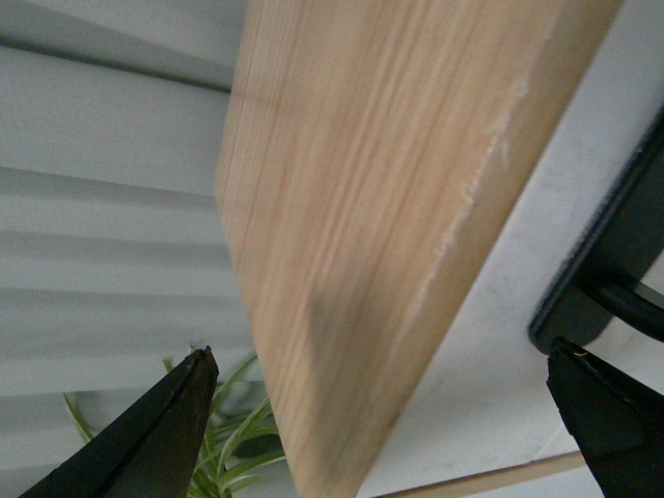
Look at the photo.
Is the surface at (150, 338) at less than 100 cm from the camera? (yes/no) Yes.
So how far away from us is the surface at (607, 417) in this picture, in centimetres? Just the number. 8.2
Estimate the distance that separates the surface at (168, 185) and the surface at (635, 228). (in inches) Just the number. 13.4
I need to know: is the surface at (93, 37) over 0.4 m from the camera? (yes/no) No.
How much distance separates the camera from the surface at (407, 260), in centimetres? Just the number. 9.4
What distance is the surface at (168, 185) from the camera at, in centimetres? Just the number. 35.5
